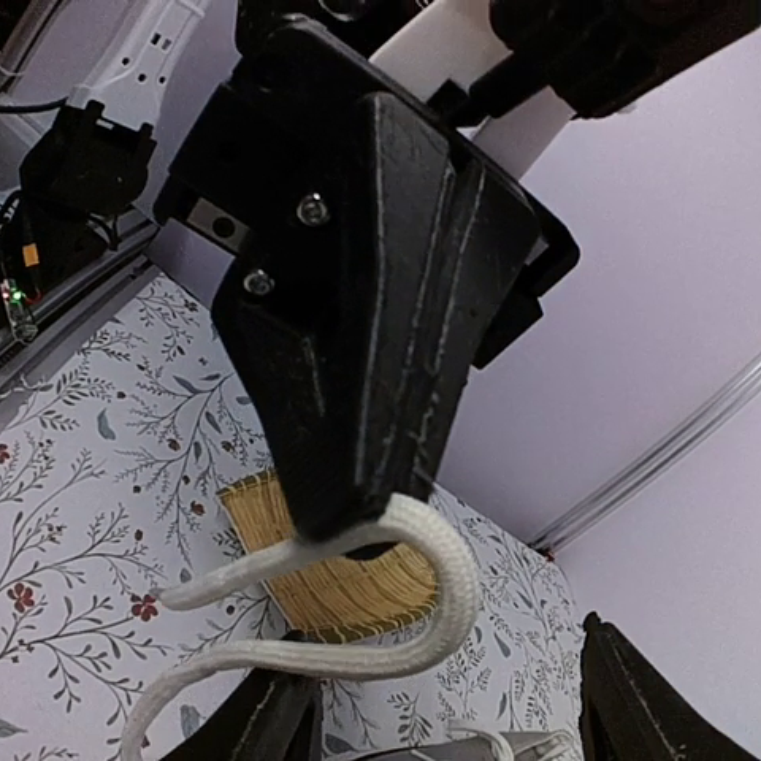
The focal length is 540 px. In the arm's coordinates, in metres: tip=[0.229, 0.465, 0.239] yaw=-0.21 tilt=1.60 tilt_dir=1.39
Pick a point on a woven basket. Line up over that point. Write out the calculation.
Woven basket: pixel (340, 601)
Spot straight below the gripper: below the picture
Gap right in the picture ~ 0.098 m
Gap up in the picture ~ 0.219 m
Picture right, in the arm's axes = (cos(yaw), sin(yaw)) = (cos(-0.21), sin(-0.21)) = (0.978, -0.208)
Picture up, in the arm's axes = (-sin(yaw), cos(yaw)) = (0.208, 0.978)
Move = gap right * picture right + gap up * picture up = 0.098 * (0.978, -0.208) + 0.219 * (0.208, 0.978) = (0.141, 0.194) m
Target = tip + move = (0.229, 0.465) + (0.141, 0.194) = (0.370, 0.659) m
Distance to move = sqrt(0.141**2 + 0.194**2) = 0.240 m
Already lined up (within 0.02 m)? 0.240 >= 0.02, so no
